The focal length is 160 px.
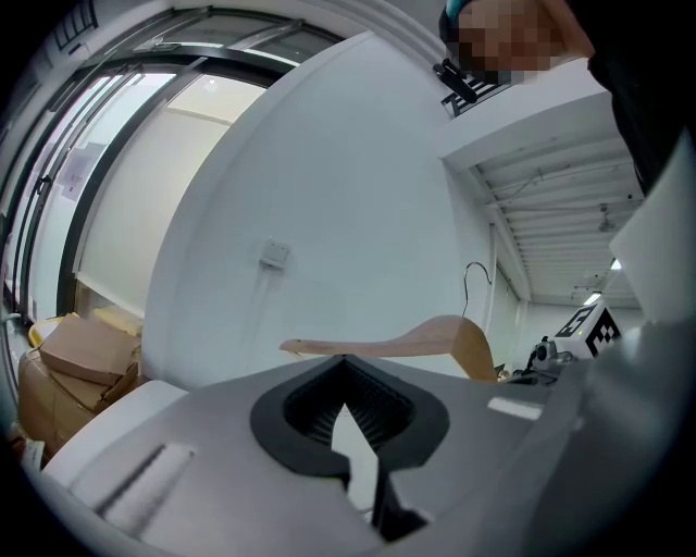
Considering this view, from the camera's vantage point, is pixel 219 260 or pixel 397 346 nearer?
pixel 397 346

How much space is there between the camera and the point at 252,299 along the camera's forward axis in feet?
1.63

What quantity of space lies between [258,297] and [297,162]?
0.54 meters

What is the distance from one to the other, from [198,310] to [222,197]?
0.38m

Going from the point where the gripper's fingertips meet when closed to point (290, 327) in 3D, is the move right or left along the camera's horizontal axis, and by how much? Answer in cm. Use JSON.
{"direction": "left", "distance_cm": 20.4}

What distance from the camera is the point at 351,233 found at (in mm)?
671

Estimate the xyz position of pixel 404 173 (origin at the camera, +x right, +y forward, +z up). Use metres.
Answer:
(0.336, 0.843, 0.603)

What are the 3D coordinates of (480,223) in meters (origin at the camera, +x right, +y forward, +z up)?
(1.392, 1.394, 0.551)

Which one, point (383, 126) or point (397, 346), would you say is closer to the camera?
point (397, 346)

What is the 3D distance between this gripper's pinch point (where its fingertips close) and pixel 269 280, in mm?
496

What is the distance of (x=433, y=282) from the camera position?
3.013 ft

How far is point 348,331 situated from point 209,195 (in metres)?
0.72

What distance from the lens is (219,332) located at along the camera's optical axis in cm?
44.1

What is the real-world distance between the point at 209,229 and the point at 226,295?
0.744 feet

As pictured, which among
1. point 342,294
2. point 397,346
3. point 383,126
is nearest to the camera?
point 397,346

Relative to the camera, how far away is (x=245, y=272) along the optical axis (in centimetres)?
49.0

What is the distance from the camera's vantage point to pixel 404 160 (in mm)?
853

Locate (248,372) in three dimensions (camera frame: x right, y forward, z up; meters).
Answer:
(-0.340, 0.472, -0.335)

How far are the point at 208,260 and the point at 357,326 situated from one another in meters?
0.60

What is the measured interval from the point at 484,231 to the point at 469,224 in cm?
46.5

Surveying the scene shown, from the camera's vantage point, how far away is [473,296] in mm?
1242

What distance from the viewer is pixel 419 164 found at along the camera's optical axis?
0.92m

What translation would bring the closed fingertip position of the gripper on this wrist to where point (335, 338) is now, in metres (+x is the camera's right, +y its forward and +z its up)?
(-0.052, 0.511, -0.193)

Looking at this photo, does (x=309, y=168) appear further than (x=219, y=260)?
Yes

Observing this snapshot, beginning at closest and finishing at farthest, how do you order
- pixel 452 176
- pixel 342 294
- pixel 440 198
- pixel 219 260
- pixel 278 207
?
pixel 219 260
pixel 278 207
pixel 342 294
pixel 440 198
pixel 452 176

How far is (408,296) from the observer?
811mm

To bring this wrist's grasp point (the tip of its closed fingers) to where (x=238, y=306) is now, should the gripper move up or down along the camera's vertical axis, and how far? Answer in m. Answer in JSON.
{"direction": "down", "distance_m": 0.045}
